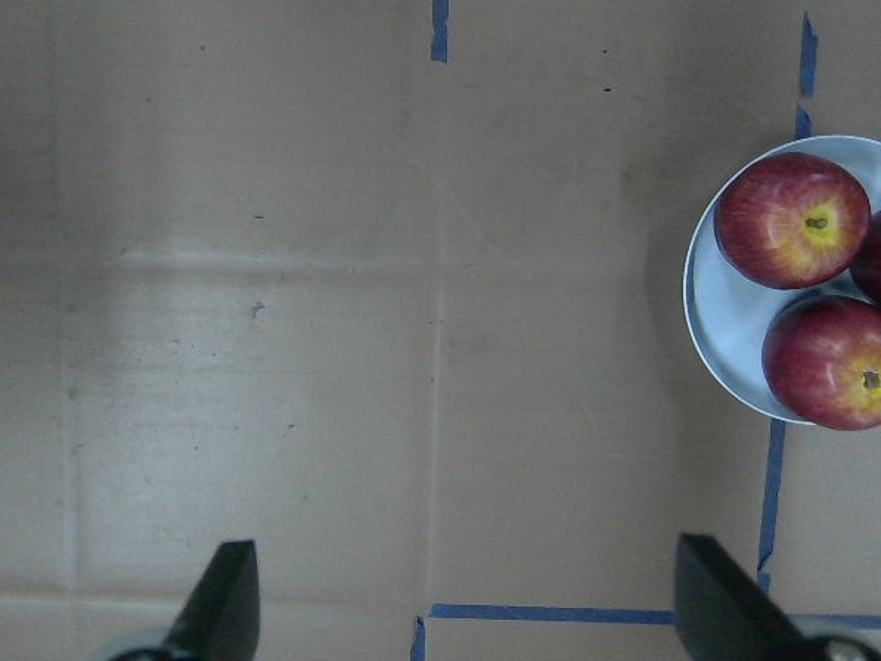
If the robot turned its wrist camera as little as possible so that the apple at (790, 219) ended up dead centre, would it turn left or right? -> right
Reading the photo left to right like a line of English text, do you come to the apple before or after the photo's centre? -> after
